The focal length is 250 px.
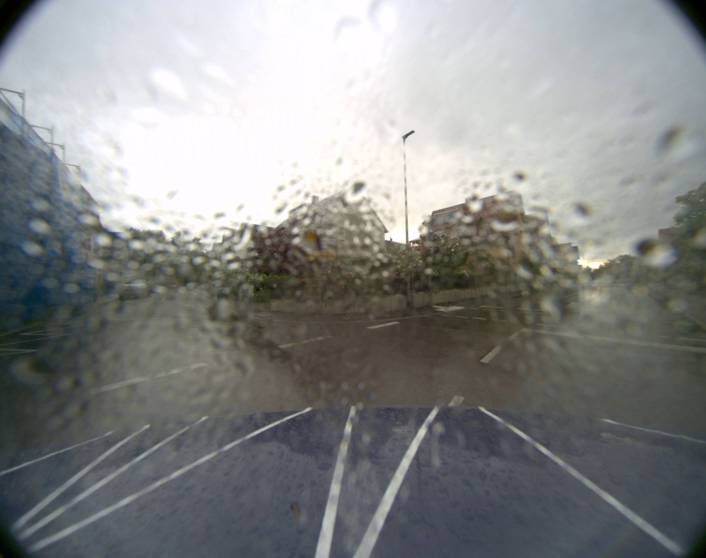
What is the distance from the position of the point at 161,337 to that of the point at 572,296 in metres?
66.6

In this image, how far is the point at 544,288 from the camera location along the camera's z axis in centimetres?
3175

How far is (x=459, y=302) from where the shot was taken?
1526 cm

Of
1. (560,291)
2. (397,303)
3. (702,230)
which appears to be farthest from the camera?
(560,291)

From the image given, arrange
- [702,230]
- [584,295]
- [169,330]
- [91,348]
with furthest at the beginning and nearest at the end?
[584,295]
[702,230]
[169,330]
[91,348]

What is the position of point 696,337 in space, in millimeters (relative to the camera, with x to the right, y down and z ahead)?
(9041, 1479, 6556)

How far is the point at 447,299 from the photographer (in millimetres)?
14380

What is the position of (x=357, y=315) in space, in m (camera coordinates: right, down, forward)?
(0.12, 1.40, 10.40)

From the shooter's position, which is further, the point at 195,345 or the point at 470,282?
the point at 470,282

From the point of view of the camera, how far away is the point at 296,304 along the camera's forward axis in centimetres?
1074

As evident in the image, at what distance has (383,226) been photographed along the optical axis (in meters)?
28.3

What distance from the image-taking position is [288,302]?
11100 millimetres

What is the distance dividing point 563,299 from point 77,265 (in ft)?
195

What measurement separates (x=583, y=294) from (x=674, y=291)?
3675 centimetres

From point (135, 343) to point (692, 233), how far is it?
4937cm

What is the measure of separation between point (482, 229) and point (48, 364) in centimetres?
2854

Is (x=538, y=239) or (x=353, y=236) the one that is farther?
(x=538, y=239)

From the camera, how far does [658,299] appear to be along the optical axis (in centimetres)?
1592

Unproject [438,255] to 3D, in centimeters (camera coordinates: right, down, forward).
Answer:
(499, -154, 1477)

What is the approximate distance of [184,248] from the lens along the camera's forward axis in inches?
2116

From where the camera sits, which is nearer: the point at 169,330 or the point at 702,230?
the point at 169,330

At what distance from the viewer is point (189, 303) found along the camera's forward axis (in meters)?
17.4

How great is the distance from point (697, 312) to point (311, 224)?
24.8 metres
